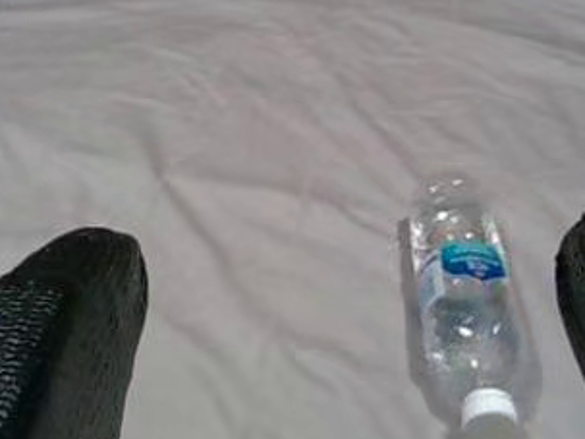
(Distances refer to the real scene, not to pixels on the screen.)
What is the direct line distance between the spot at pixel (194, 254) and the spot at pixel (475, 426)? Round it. 9 inches
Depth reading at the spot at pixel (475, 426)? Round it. 16 inches
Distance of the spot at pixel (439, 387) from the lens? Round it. 17 inches
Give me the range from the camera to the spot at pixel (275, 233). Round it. 22 inches
